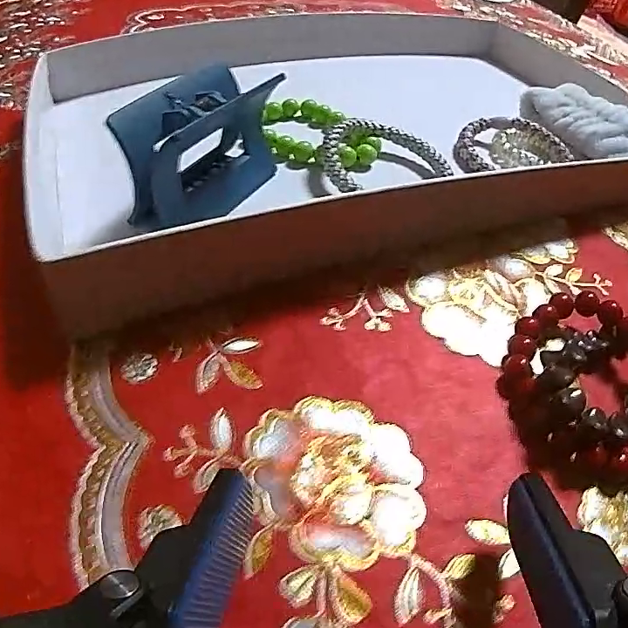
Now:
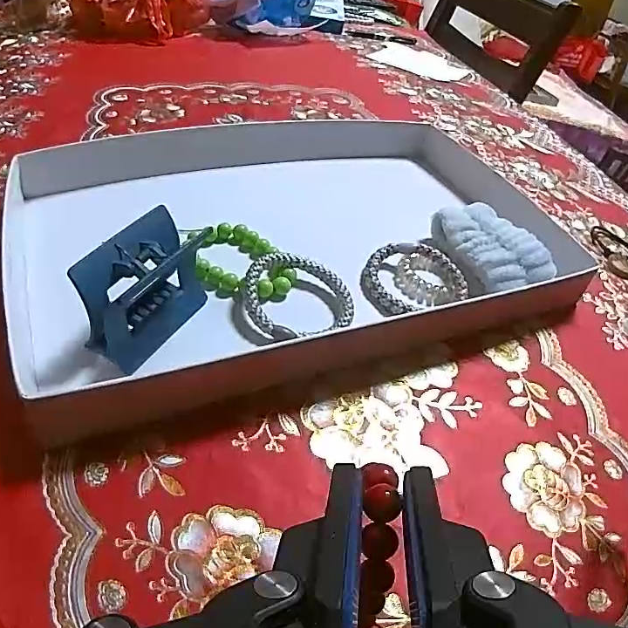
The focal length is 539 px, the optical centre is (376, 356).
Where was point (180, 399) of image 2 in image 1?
[252, 267]
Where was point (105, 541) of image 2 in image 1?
[152, 453]
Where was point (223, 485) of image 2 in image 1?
[314, 372]
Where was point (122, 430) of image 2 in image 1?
[174, 312]
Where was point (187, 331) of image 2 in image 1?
[255, 199]
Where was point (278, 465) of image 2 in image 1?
[385, 346]
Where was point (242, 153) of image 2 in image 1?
[300, 45]
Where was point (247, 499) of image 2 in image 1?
[348, 388]
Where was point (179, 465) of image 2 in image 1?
[252, 350]
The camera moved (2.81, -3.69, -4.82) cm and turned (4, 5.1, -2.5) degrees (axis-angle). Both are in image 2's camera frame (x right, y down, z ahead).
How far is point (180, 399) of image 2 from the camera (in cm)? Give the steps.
In image 1: (252, 267)
Lens distortion: too large to triangulate
Depth by eye ≈ 21.2 cm
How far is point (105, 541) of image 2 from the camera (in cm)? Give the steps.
In image 1: (152, 453)
Lens distortion: too large to triangulate
Depth by eye ≈ 17.3 cm
